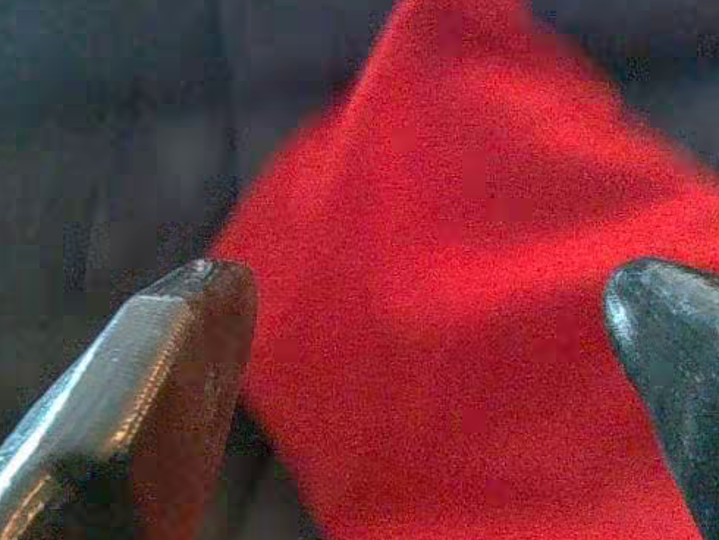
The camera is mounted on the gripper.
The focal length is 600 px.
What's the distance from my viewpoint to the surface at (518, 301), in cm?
35.3 centimetres
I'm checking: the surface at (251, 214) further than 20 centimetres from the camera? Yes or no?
yes
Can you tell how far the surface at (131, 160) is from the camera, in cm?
51.8 centimetres
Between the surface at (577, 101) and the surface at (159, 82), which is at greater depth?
the surface at (159, 82)
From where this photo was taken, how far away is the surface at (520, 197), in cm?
36.6 centimetres
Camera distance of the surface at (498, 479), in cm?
36.7 centimetres
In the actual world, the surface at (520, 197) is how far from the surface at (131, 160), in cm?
33.7 centimetres
